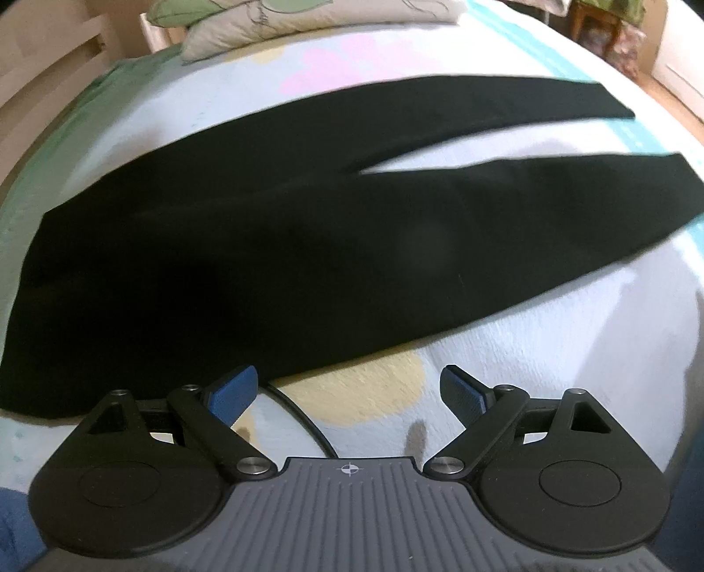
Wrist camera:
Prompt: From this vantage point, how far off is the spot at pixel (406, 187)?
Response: around 205 mm

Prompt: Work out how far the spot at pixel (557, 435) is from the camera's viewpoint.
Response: around 63 mm

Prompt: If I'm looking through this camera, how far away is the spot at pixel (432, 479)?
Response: around 58 mm

